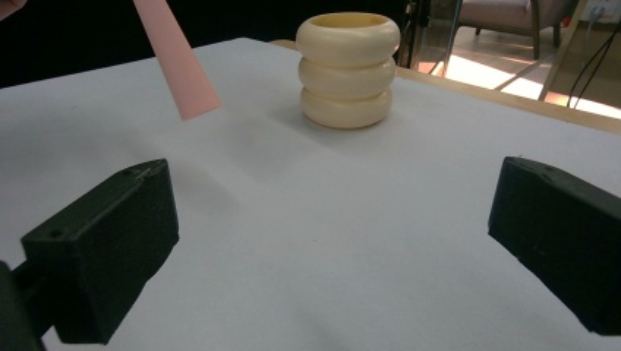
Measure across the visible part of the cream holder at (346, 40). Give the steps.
Actual size ≈ 9.8 cm
Edges: (298, 70), (394, 70)
Size in the image = 394 − 298 = 96 px
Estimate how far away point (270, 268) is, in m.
0.197
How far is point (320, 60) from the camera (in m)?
0.302
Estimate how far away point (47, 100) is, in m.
0.424
